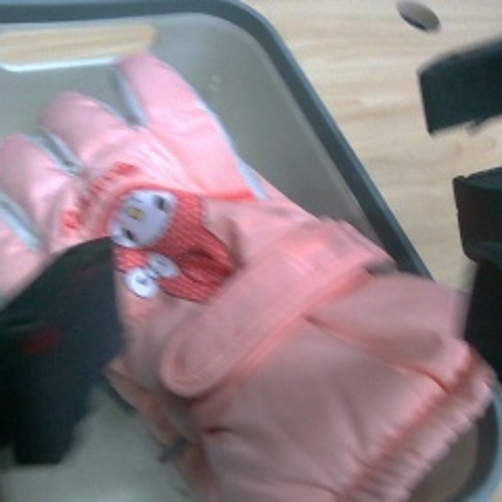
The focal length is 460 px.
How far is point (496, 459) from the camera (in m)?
0.161
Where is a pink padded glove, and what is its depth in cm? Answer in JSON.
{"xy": [298, 367], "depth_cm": 11.3}
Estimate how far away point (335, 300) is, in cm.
12.1
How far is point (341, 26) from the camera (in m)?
0.424
